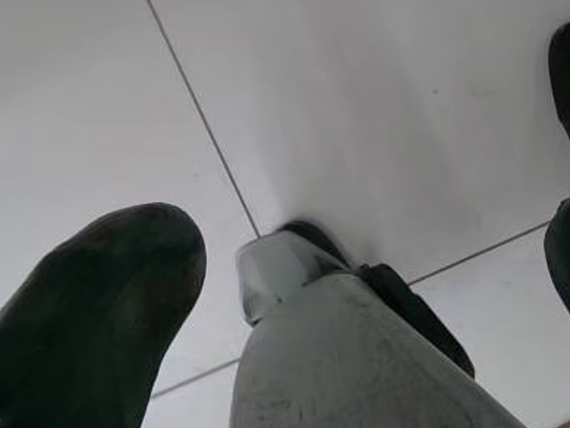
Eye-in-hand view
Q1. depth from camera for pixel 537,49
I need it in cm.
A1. 56.2

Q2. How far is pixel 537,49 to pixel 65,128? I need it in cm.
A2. 47.1

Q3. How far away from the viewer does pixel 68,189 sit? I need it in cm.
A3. 60.1

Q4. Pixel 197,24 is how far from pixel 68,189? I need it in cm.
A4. 20.6

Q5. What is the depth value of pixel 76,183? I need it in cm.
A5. 60.0

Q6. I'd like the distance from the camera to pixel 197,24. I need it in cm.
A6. 57.7

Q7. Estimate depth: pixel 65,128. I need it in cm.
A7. 59.6

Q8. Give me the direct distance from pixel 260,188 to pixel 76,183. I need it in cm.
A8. 18.0

